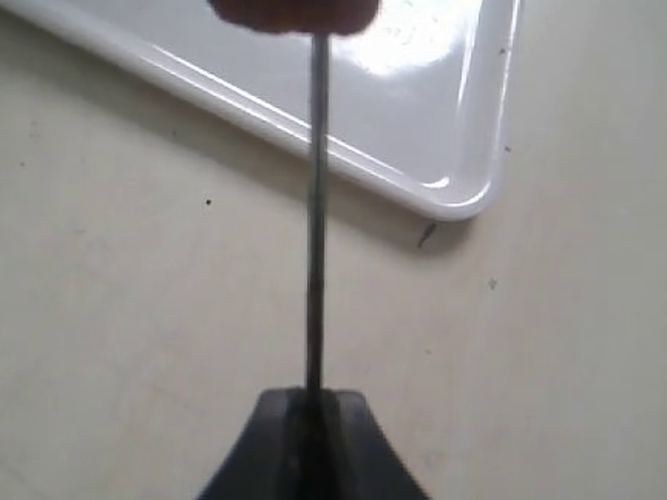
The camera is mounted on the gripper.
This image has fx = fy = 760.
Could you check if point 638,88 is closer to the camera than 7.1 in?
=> no
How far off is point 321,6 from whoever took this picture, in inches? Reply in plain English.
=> The camera sees point 321,6 at a depth of 3.6 in.
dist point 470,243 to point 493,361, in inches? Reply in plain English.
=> The vector from point 470,243 to point 493,361 has a length of 1.8 in.
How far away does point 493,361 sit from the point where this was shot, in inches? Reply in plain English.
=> Seen from the camera, point 493,361 lies at a depth of 10.9 in.
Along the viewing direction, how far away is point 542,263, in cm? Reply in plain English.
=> Point 542,263 lies at roughly 30.8 cm from the camera.
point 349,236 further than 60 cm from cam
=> no
